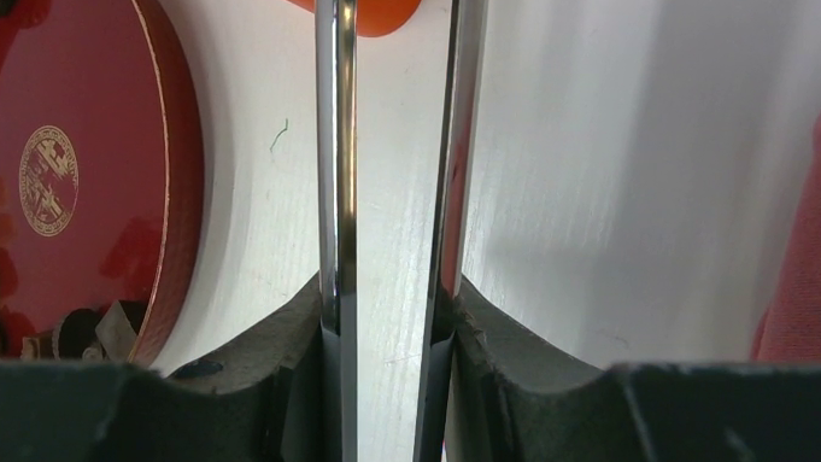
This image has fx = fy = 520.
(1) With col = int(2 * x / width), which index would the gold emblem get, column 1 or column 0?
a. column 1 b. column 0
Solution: b
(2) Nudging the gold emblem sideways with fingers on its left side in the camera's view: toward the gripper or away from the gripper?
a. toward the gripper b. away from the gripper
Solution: a
